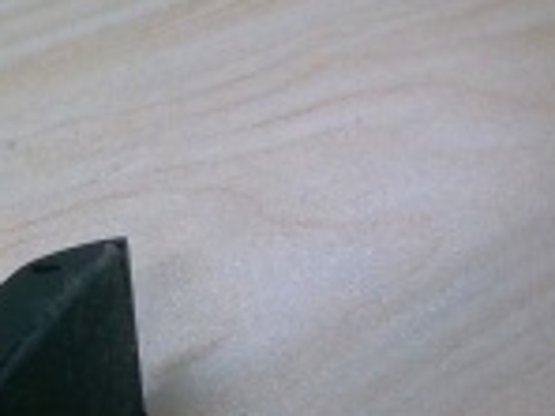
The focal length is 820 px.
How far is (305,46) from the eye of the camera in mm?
132

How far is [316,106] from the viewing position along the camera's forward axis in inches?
4.95

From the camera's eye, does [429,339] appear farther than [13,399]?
Yes

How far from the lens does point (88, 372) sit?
8.3 centimetres

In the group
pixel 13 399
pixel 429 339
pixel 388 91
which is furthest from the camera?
pixel 388 91

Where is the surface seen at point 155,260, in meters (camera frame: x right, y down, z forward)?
(-0.016, 0.007, 0.115)

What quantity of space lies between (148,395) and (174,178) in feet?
0.107

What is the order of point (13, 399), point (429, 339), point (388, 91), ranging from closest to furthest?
point (13, 399) < point (429, 339) < point (388, 91)

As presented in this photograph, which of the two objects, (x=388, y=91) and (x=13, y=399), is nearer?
(x=13, y=399)

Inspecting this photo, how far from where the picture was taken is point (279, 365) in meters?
0.105

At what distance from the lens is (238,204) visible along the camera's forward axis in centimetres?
11.8

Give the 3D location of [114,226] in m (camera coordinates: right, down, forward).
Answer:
(-0.022, 0.003, 0.119)

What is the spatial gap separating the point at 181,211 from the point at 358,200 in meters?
0.025

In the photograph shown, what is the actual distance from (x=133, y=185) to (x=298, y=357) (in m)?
0.037

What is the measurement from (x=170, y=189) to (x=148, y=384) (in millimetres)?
29

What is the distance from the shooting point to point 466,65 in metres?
0.127

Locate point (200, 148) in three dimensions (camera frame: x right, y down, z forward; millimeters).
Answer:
(-11, -9, 124)

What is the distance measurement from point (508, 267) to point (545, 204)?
0.012 m

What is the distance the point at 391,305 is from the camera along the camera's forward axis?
10.7 centimetres

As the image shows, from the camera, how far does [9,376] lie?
6.9 centimetres

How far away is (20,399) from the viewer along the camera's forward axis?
7.1 cm
